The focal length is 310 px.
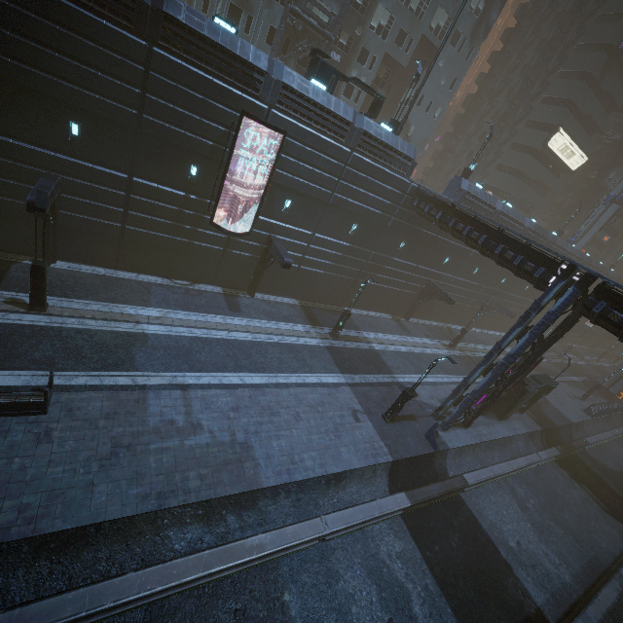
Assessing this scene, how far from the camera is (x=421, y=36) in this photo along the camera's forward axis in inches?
1241

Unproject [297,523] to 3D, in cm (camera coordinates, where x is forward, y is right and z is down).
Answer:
(1206, -55, 820)

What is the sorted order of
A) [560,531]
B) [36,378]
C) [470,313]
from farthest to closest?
[470,313] → [560,531] → [36,378]

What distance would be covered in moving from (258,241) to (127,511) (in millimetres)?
16640

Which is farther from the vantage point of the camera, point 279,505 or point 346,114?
point 346,114

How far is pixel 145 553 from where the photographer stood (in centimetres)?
988

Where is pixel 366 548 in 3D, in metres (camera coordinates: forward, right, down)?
(13.14, 2.32, 10.00)

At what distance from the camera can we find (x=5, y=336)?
12820 millimetres

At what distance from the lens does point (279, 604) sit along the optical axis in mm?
10414

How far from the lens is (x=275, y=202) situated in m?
20.9

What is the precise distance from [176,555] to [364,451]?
9222 mm

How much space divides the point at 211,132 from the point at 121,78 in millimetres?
4334

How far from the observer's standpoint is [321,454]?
48.3 ft

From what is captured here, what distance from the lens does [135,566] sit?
9.62 metres

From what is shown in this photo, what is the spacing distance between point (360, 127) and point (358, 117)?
0.66 meters

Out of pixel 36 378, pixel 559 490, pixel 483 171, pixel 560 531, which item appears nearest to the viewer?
pixel 36 378

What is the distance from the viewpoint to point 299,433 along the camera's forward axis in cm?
1515

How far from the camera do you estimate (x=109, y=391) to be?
12.8m

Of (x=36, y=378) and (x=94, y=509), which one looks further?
(x=36, y=378)

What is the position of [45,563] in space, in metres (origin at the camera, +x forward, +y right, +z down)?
(8.66, -7.40, 6.99)

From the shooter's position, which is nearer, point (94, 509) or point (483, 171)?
point (94, 509)

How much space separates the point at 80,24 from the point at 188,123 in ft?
16.5

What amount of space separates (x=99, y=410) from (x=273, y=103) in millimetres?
17438
